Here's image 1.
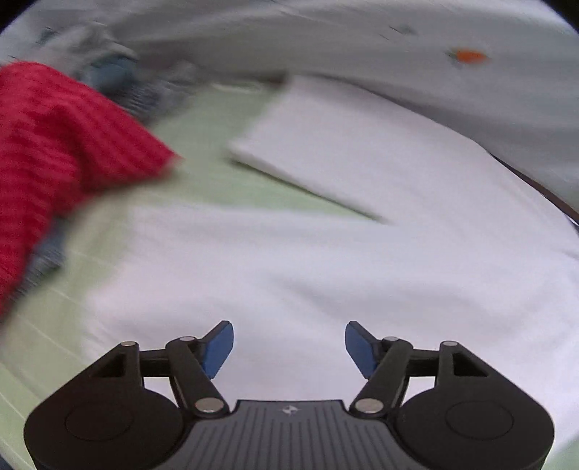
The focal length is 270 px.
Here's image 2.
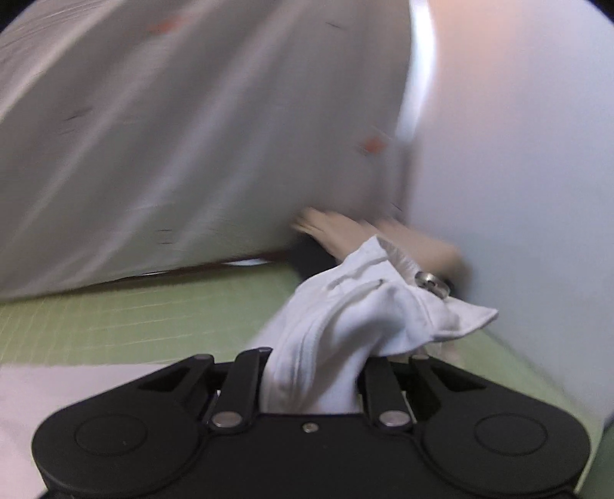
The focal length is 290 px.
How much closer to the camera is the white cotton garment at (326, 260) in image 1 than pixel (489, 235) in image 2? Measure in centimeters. 19.3 cm
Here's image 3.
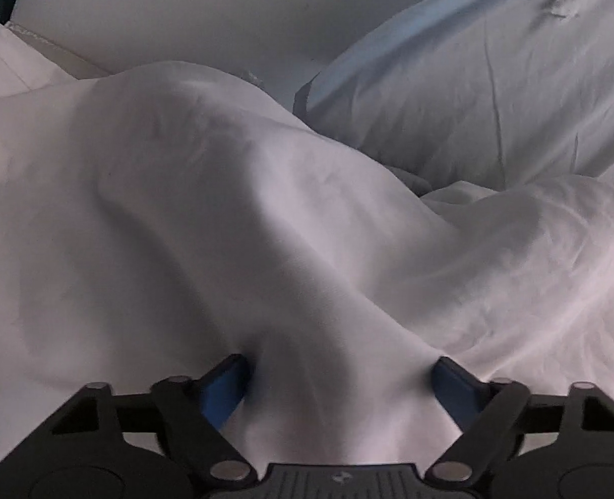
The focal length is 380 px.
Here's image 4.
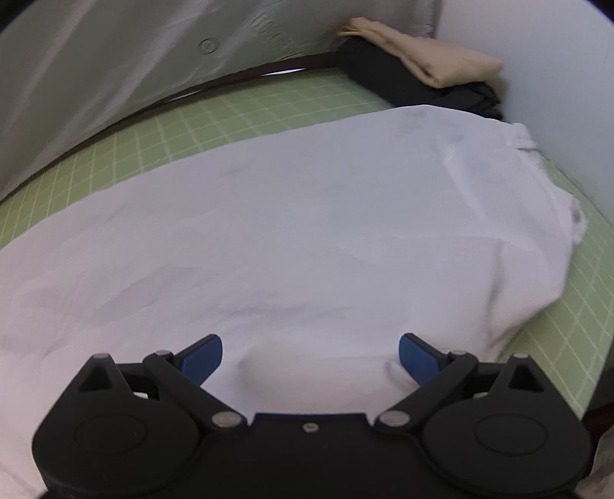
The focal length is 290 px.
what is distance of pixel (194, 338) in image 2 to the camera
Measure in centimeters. about 37.6 cm
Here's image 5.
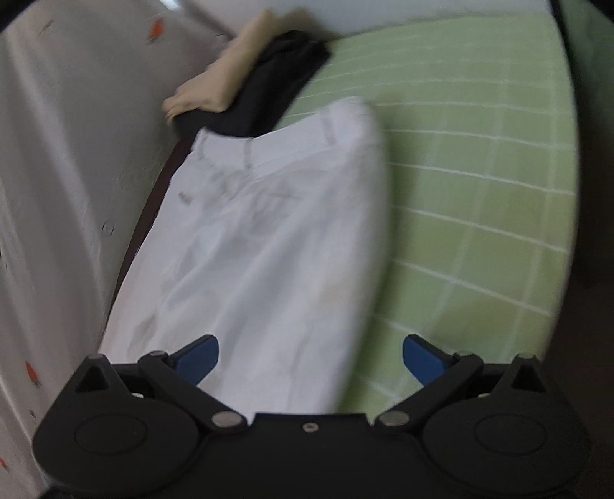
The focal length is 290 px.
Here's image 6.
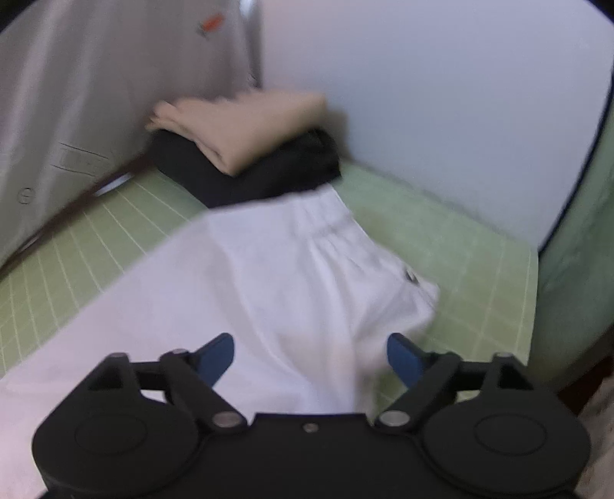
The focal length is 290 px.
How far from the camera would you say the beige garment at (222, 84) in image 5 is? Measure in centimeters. about 34.2 cm
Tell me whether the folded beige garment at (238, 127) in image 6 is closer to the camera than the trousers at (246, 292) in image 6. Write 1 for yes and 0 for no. 0
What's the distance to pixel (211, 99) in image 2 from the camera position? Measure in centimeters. about 38.2 cm
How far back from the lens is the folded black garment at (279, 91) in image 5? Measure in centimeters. about 36.8 cm
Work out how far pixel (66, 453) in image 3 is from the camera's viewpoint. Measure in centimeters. about 5.6 cm
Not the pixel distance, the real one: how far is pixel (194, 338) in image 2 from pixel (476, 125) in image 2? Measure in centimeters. about 59.4 cm
